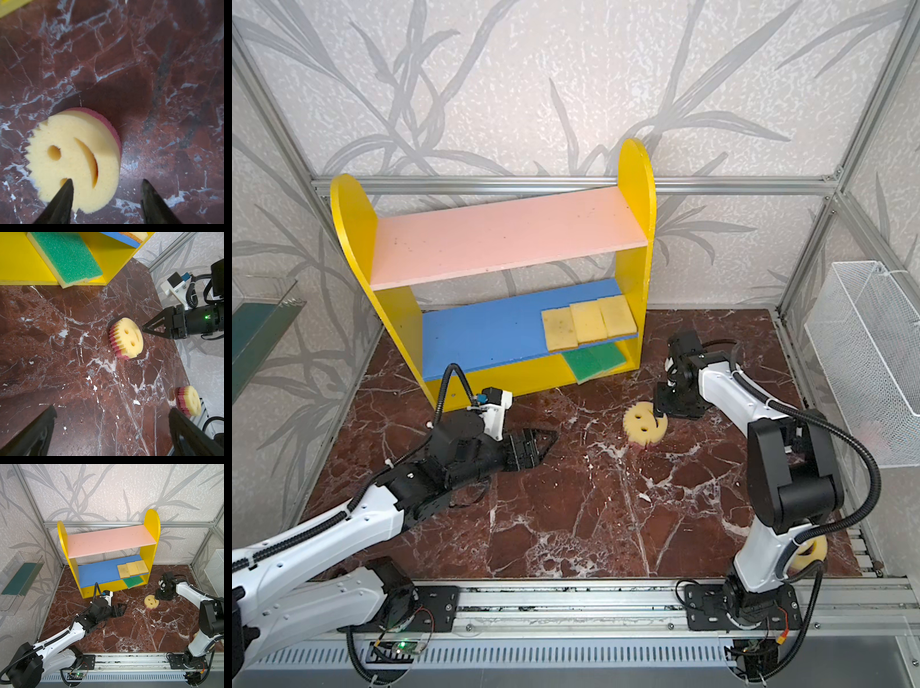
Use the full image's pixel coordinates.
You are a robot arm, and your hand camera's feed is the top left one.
Q1. How much lateral travel brings the tool tip in line with the smiley sponge at (74, 153)? [m] Reply in plain English.
A1. Maybe 0.029 m left.

Q2. What advance is still needed to bring the fingertips level with the smiley sponge at (74, 153)? [m] Reply in plain English.
A2. 0.032 m in the pointing direction.

